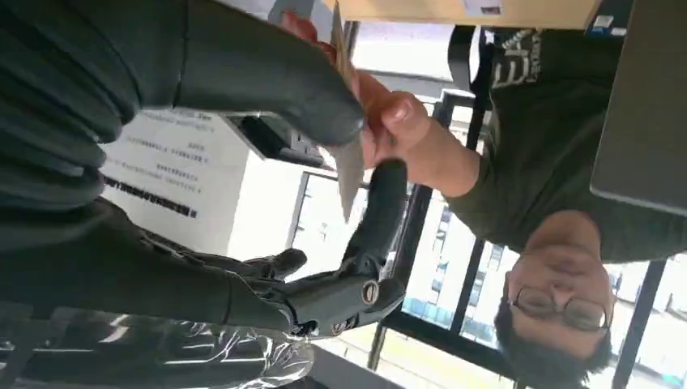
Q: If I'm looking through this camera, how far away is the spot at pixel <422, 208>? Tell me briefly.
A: Looks like 3.28 m.
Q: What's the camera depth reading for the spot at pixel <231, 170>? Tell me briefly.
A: Estimated at 3.07 m.
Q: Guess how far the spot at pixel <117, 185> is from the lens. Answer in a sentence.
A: That's 3.45 m.
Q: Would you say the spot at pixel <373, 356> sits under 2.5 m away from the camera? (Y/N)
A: N
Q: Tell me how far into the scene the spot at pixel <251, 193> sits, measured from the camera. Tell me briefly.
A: Estimated at 3.16 m.
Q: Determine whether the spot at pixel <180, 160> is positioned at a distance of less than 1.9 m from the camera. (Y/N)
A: N
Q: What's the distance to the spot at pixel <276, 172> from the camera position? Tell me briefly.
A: Estimated at 3.44 m.
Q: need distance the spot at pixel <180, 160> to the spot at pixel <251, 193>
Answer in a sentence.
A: I'd say 0.76 m.
